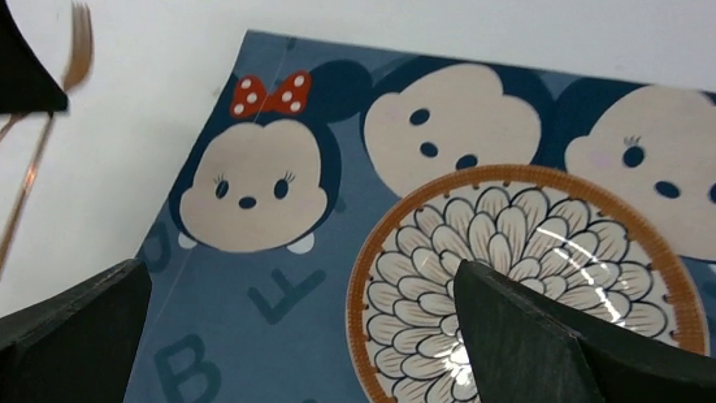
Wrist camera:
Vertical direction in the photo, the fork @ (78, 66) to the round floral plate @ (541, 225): down.
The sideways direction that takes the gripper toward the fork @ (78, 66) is left.
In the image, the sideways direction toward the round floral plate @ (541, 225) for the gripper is right.
